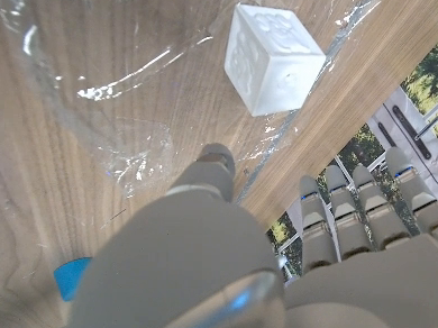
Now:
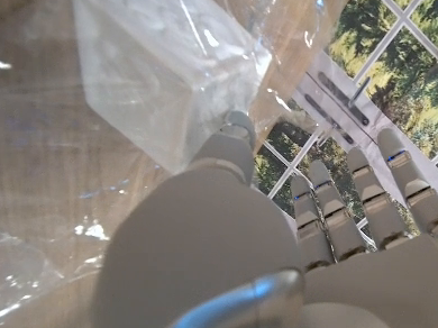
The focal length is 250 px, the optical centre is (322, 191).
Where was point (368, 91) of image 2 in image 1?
[436, 129]
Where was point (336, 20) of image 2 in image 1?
[417, 64]
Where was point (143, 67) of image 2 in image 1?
[253, 47]
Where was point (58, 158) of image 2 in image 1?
[202, 95]
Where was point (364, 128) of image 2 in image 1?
[425, 162]
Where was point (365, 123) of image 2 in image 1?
[427, 157]
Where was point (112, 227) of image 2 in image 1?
hidden
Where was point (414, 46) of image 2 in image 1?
out of view
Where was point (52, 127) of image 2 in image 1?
[206, 75]
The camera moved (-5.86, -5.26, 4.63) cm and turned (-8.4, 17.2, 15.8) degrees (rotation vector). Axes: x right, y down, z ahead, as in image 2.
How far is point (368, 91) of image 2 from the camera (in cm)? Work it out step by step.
Same point in image 1: (436, 129)
Lens distortion: small, but non-square pixels can throw off triangulation
Depth ≈ 44.8 cm
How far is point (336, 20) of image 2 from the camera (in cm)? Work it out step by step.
Same point in image 1: (417, 64)
Lens distortion: small, but non-square pixels can throw off triangulation
Depth ≈ 41.1 cm
